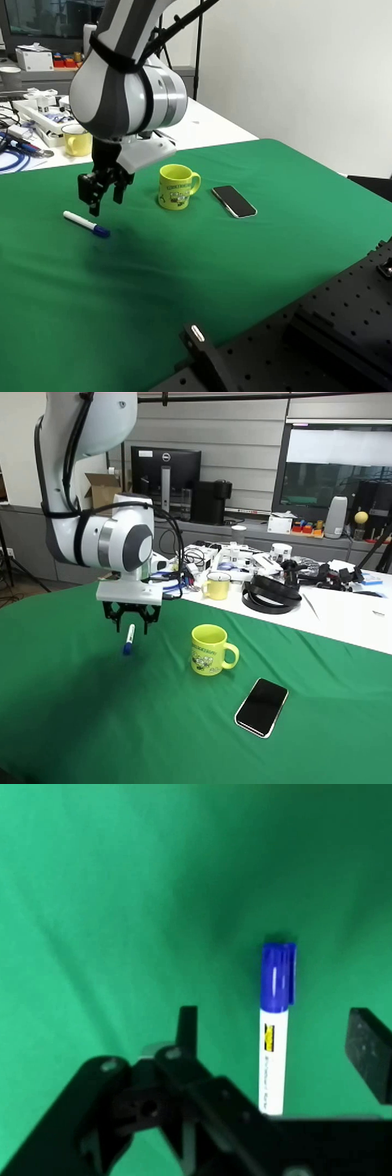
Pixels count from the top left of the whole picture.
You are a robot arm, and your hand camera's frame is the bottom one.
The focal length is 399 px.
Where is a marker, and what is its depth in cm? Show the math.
Pixel: (274, 1062)
Endpoints: (259, 1028), (287, 1029)
Span in the image = sqrt((287 - 259)**2 + (1029 - 1028)**2) = 28 px
True span ~ 1.6 cm
Distance = focal length * true span / span in the image = 399 * 1.6 / 28 = 22.8 cm
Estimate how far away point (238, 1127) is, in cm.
8.4
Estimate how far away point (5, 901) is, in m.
0.200
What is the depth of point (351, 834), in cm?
19.9
